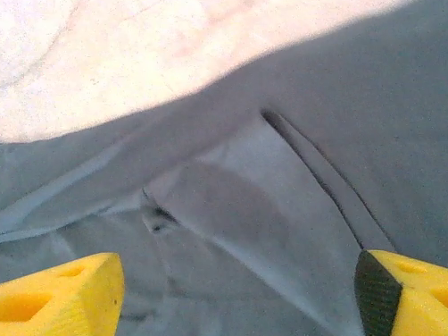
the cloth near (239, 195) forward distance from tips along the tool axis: 0.138 metres
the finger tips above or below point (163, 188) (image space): below
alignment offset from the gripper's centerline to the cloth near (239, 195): right by 0.002 metres, down by 0.074 metres
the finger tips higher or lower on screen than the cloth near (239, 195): lower
